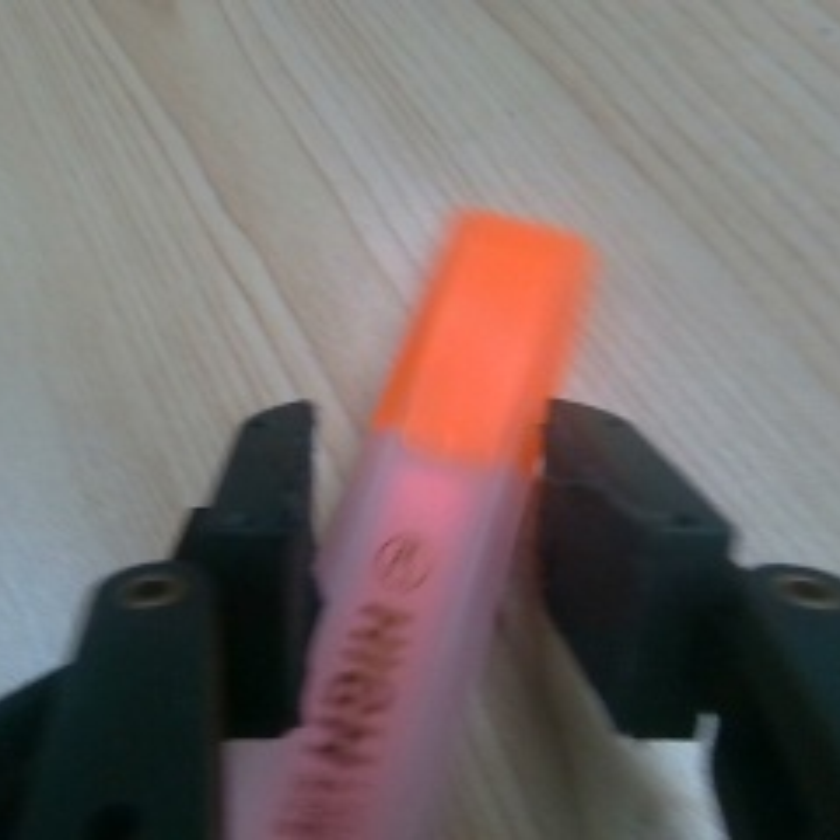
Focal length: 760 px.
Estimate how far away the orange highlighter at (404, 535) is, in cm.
8.7
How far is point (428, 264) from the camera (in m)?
0.132
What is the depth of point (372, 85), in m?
0.149
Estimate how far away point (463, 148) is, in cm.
14.1
